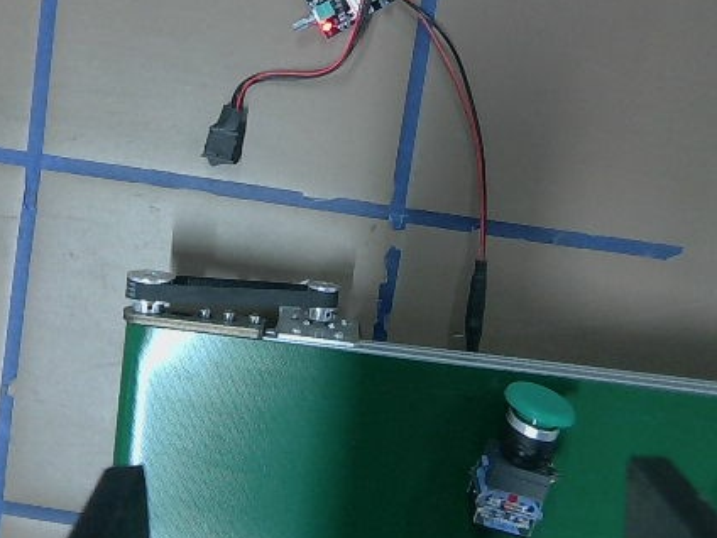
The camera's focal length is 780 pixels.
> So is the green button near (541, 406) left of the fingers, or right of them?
right
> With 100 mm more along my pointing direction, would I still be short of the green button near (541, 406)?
Yes
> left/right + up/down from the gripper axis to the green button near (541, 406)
106 mm to the right, 85 mm down
